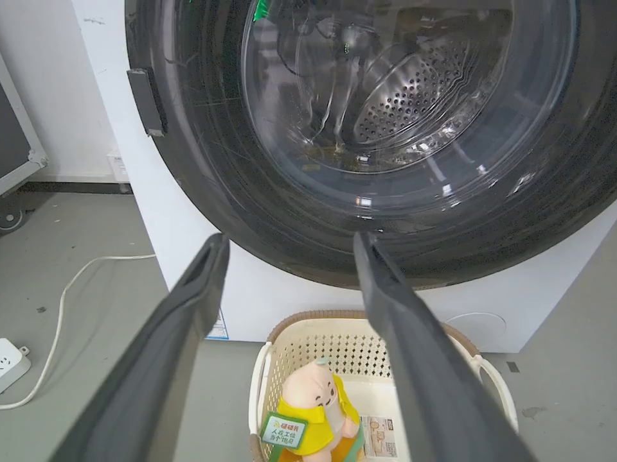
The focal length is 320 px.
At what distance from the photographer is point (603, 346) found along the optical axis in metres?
0.609

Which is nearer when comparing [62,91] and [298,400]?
[298,400]

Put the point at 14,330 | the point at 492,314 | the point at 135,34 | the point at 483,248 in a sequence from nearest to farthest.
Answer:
1. the point at 135,34
2. the point at 483,248
3. the point at 492,314
4. the point at 14,330

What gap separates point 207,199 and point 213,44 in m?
0.155

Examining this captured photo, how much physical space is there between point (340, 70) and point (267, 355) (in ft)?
1.221

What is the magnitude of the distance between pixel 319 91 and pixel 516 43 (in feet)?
0.669

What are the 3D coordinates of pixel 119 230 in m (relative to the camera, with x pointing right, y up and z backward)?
(-0.558, 0.000, -0.903)

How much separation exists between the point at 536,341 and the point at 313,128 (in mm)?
614

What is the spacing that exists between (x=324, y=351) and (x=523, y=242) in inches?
13.03

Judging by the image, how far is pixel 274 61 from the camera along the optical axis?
31.2 cm

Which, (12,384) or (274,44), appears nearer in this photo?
(274,44)

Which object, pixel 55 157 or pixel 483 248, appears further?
pixel 55 157

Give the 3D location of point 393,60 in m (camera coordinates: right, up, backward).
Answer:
(0.091, 0.183, -0.332)

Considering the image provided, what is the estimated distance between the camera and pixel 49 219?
954 mm

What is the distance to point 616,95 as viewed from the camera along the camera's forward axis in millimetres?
264

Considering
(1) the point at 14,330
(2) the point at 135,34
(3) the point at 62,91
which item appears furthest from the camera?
(3) the point at 62,91

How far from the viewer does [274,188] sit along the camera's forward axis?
358mm

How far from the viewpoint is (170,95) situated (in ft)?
0.912

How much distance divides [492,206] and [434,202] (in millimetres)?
62

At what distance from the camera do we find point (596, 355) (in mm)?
594

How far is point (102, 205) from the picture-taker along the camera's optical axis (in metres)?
1.011

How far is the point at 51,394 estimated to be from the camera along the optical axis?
1.735ft

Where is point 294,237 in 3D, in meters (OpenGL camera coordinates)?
(-0.018, -0.009, -0.373)
